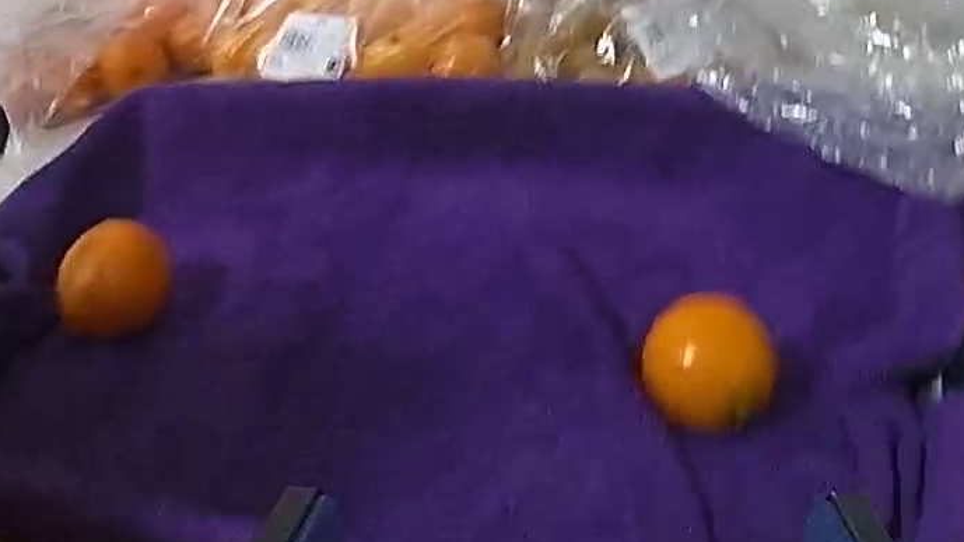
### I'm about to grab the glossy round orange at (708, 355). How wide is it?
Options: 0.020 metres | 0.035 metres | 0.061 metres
0.035 metres

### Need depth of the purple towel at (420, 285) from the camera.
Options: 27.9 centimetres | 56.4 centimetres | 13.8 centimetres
27.9 centimetres

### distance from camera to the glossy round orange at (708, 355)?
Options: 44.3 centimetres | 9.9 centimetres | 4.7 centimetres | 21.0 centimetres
21.0 centimetres

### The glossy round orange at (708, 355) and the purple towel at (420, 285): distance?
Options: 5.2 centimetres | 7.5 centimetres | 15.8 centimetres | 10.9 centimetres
10.9 centimetres

